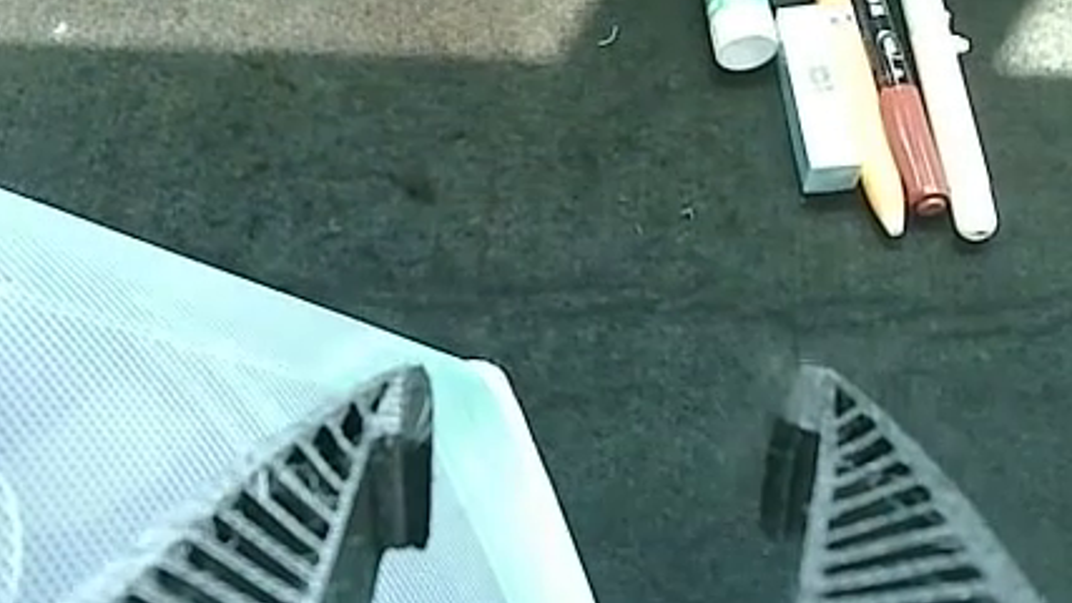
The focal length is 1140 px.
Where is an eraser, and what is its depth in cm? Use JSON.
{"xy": [817, 101], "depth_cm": 34.3}
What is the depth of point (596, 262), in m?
0.35
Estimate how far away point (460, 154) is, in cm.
37.0
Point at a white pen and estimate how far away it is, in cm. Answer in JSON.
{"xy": [935, 41], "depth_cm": 34.7}
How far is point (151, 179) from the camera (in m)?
0.38
